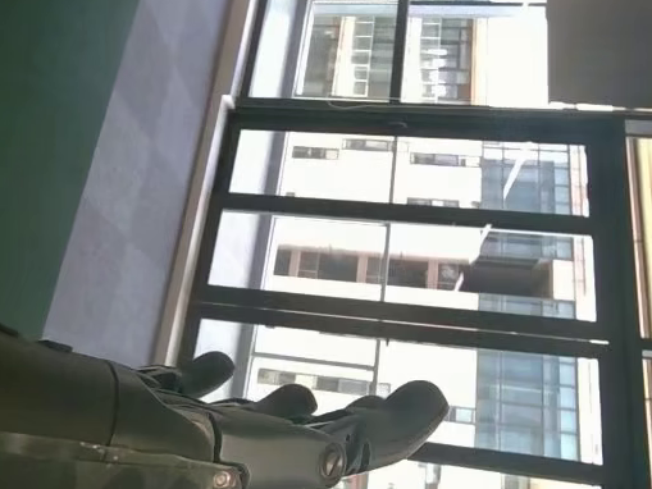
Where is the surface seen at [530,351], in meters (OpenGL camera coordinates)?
(0.852, -0.449, -2.345)

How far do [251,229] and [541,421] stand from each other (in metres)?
1.547

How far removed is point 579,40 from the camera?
2703 mm

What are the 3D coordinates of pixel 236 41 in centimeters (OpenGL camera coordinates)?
(-45.6, 102.5, -278.0)

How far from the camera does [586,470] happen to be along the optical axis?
212.5 cm

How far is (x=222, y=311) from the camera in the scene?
8.443 ft

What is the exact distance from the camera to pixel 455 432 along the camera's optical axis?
7.412 feet

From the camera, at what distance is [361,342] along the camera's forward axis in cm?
248.3

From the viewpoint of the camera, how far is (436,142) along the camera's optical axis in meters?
2.874

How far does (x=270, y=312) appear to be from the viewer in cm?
254.9

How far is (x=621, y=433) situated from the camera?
2.132 metres

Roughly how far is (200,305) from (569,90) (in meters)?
1.995

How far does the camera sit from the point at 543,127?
2.767 meters

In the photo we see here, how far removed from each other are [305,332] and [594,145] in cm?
162.4

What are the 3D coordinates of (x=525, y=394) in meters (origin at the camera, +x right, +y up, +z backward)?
(0.810, -0.615, -2.279)
